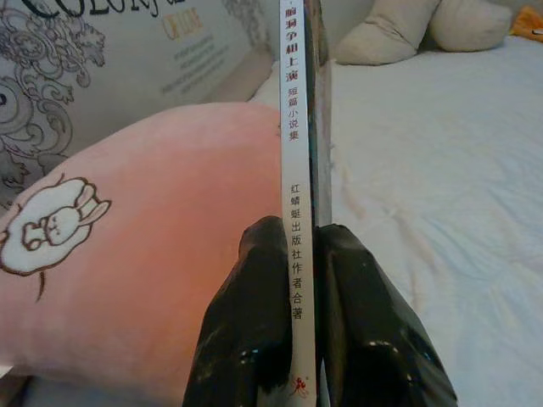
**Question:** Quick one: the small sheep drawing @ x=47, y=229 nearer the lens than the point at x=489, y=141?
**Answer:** Yes.

